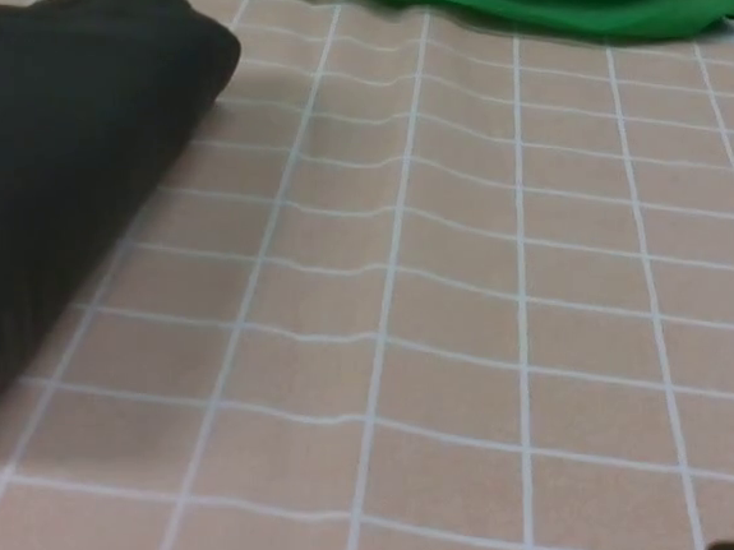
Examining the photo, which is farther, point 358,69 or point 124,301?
point 358,69

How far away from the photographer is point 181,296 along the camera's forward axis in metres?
0.394

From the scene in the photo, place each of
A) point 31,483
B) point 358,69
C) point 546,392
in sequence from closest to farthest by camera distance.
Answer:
point 31,483, point 546,392, point 358,69

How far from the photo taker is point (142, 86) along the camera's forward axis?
429 mm

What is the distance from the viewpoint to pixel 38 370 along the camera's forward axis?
14.03 inches

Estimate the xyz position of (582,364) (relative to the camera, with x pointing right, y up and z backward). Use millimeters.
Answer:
(72, -30, -382)

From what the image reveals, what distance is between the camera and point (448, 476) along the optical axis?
0.332 metres

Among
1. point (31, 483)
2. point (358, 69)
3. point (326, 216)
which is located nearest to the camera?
point (31, 483)

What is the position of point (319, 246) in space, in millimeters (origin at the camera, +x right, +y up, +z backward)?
(-17, 10, -427)

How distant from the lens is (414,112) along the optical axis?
517 millimetres

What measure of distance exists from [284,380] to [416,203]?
4.79 inches

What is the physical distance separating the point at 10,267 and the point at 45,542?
8.1cm

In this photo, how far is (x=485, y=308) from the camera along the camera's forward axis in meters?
0.404

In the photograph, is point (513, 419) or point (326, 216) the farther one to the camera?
point (326, 216)

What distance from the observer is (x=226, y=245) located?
0.422 meters

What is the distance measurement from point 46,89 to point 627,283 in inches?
8.58

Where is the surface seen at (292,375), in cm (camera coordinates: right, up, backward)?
(-2.3, -3.2, -36.5)

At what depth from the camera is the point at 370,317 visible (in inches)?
15.47

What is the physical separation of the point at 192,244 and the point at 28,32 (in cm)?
10.9

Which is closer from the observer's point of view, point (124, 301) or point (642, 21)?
point (124, 301)

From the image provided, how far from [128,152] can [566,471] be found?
7.19 inches

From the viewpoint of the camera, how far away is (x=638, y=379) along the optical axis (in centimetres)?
37.8

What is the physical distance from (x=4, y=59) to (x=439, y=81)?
0.204m
